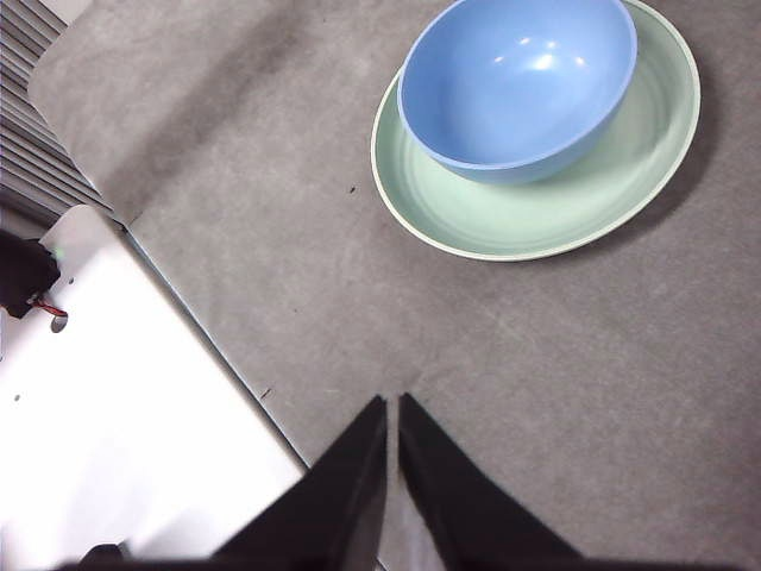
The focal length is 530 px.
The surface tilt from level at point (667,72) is 67 deg.
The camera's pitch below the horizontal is 59 deg.
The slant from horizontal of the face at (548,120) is 5 deg.
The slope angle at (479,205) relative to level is 2 deg.
